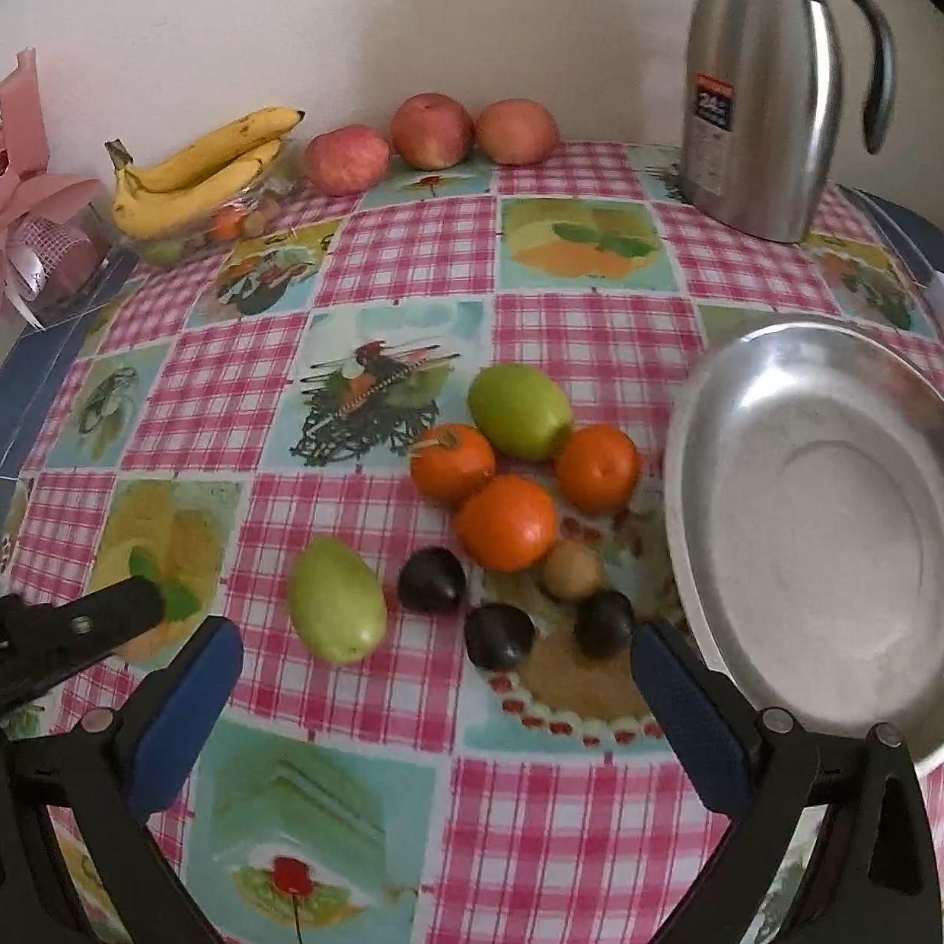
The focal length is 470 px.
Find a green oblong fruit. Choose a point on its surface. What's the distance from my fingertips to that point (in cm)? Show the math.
Where the fingertips would meet: pixel (436, 617), depth ~ 12.9 cm
Green oblong fruit: pixel (525, 416), depth ~ 19.1 cm
Ahead = object depth - fingertip depth = 19.1 - 12.9 = 6.2 cm
Right of the fingertips ~ 3.8 cm
Down from the fingertips ~ -6.7 cm
Straight-line distance = sqrt(ahead**2 + right**2 + down**2) = sqrt(6.2**2 + 3.8**2 + (-6.7)**2) = 9.9 cm
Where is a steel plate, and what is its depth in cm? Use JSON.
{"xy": [779, 434], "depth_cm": 19.1}
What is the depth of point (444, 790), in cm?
16.0
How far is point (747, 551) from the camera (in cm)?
17.3
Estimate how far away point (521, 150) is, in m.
0.32
